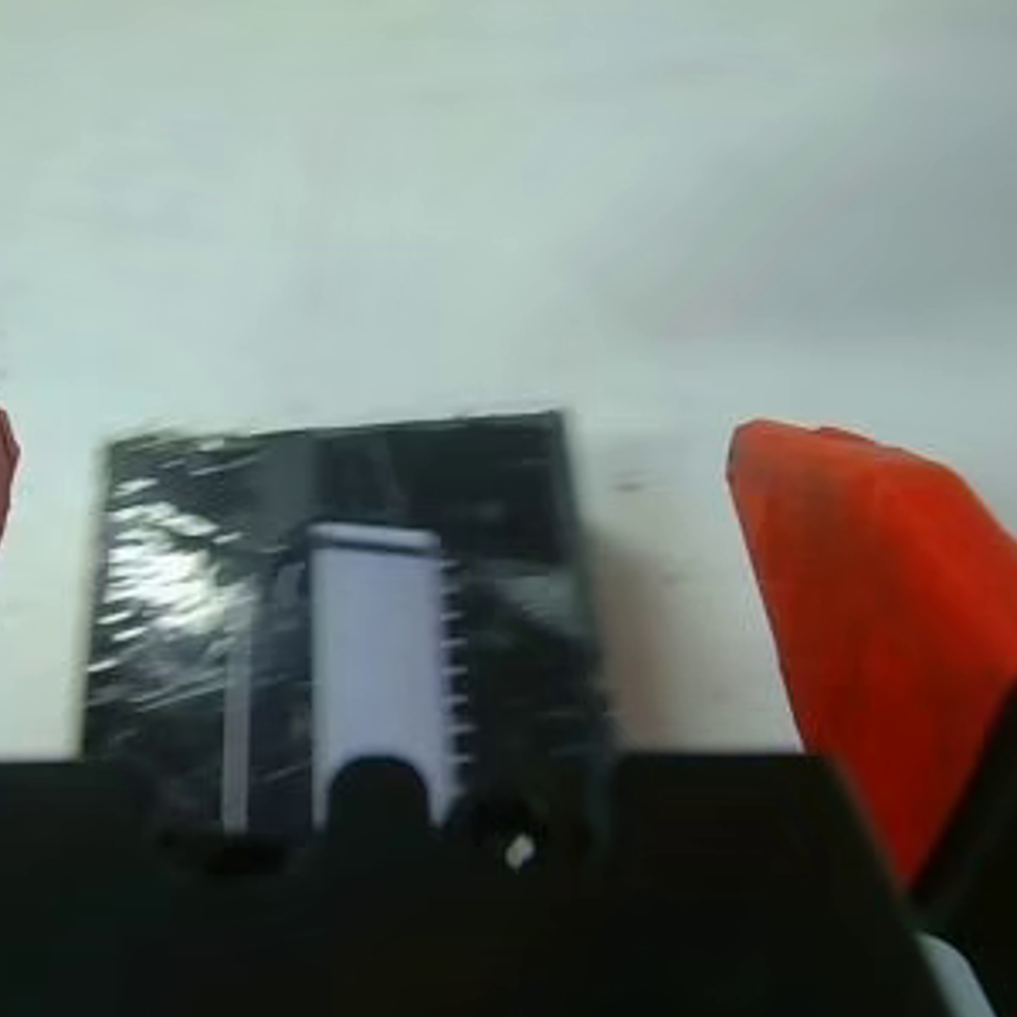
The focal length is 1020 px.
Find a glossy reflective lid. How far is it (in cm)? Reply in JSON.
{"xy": [337, 571], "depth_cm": 11.0}
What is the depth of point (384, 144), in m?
0.165
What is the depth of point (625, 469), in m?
0.135
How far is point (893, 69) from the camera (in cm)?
16.1
